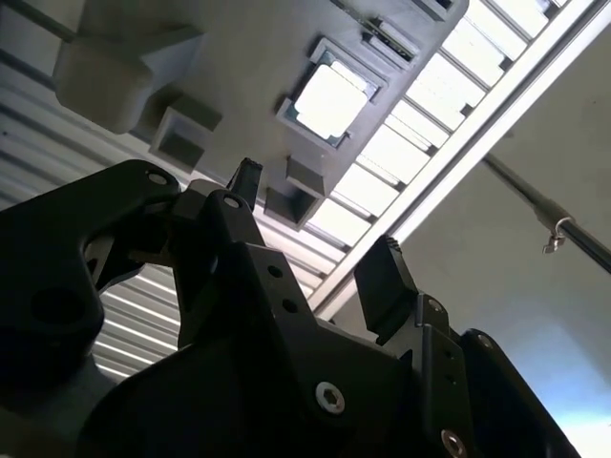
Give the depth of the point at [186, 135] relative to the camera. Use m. 0.295
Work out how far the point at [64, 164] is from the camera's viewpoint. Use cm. 31.3
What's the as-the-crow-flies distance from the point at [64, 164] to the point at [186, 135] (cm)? 11.2
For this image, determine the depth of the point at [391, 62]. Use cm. 26.8
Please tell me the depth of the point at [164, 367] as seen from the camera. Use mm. 64
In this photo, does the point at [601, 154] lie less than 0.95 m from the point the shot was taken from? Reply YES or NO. NO.
